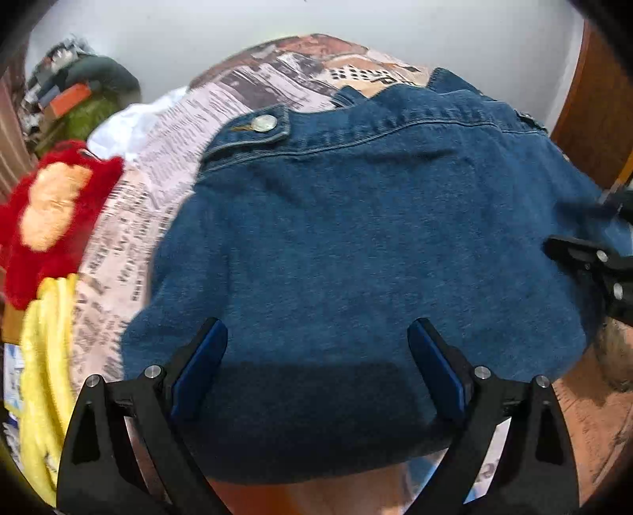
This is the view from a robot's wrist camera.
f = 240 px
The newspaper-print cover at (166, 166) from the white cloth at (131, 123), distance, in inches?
15.1 inches
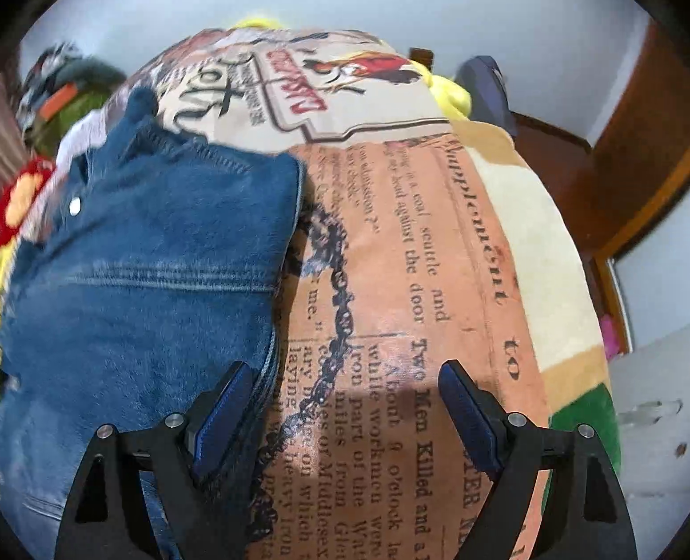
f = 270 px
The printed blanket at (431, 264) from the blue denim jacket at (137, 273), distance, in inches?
6.8 inches
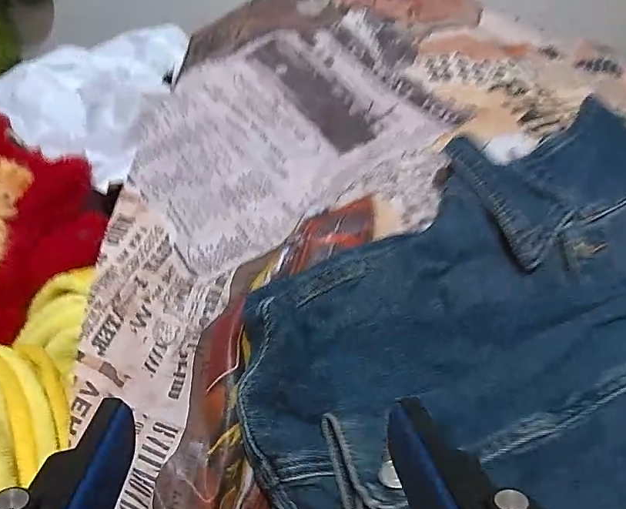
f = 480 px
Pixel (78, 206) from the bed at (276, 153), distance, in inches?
7.6 inches
